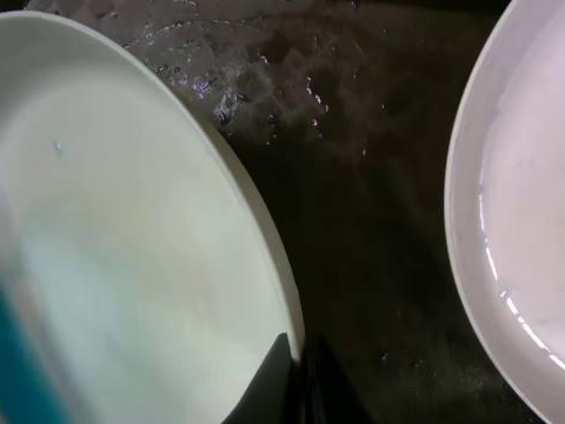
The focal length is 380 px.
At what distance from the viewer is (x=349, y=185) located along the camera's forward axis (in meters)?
0.146

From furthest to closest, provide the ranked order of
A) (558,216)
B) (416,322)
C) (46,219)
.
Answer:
(46,219), (416,322), (558,216)

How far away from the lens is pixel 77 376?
0.560ft

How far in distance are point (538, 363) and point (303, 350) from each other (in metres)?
0.091

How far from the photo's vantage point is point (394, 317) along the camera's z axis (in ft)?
0.466

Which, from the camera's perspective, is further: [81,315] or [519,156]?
[81,315]

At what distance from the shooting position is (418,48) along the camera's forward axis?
0.449ft

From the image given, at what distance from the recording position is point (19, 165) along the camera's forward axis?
0.162 metres

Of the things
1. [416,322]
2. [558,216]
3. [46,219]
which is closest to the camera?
[558,216]

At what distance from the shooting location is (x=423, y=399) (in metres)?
0.140

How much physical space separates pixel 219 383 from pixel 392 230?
8.7cm

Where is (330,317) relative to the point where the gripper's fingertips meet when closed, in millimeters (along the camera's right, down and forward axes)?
(14, 7, 54)

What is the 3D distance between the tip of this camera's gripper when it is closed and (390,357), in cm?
6.4

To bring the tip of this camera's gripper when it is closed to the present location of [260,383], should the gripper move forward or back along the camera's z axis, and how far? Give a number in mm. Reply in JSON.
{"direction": "back", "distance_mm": 27}

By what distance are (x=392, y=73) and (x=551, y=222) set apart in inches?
2.95

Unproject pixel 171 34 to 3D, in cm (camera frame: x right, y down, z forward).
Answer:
(-4.7, -7.6, 16.5)

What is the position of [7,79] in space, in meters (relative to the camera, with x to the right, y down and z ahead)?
(-0.096, -0.047, 0.138)

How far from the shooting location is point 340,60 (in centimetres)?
14.5

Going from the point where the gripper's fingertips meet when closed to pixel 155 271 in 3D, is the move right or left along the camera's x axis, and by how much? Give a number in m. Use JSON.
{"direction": "left", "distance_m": 0.055}

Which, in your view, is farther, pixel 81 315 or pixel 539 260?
pixel 81 315

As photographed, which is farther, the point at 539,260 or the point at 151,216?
the point at 151,216

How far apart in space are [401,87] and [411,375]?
0.107 metres

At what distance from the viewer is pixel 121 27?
0.564 feet

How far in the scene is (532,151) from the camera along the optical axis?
0.120m

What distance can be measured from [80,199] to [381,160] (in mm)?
122

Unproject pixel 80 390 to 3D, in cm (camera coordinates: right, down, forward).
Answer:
(-8.8, 7.8, 17.0)

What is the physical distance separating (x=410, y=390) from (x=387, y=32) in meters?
0.134
